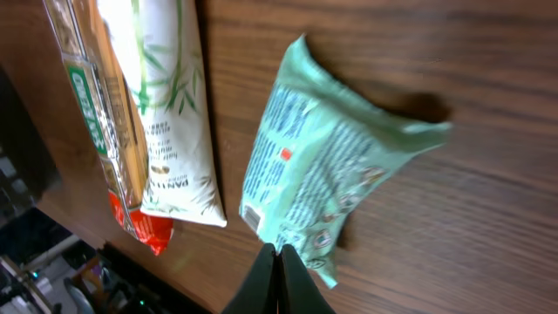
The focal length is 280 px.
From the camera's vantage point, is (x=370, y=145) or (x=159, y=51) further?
(x=159, y=51)

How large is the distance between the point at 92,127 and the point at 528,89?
0.242 m

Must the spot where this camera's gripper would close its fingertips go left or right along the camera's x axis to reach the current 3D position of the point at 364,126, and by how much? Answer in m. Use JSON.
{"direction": "right", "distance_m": 0.038}

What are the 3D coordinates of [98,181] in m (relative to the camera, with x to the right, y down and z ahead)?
(-0.240, 0.035, 0.378)

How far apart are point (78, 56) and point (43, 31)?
164 mm

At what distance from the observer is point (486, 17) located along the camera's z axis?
100 millimetres

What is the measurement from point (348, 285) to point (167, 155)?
156 mm

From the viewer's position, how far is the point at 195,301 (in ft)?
1.266

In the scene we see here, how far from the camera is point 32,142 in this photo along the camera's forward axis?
41.4 centimetres

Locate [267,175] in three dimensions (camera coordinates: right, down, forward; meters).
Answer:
(-0.005, 0.011, 0.152)

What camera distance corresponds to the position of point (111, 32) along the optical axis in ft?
0.471

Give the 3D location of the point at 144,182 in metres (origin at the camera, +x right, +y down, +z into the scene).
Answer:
(-0.109, 0.022, 0.233)

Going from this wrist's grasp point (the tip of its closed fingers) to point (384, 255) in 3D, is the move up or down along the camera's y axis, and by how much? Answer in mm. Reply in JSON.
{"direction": "down", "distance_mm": 27}

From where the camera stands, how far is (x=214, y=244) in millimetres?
283

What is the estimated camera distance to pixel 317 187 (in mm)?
137

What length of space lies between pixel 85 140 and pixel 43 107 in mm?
91

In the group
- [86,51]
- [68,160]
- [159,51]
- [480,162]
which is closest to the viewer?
[480,162]

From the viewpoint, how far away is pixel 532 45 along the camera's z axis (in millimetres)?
98

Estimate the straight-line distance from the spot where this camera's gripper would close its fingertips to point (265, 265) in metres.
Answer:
0.019

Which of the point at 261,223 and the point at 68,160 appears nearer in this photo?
the point at 261,223

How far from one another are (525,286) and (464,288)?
27 mm

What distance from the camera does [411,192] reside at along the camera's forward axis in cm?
14.6

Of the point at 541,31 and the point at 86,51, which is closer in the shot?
the point at 541,31

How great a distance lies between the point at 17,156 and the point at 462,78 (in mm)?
531

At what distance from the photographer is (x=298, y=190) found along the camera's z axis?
142mm

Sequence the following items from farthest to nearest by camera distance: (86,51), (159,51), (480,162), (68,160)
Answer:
(68,160) → (86,51) → (159,51) → (480,162)

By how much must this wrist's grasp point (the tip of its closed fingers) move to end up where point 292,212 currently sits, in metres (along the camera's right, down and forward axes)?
(0.009, -0.005, 0.054)
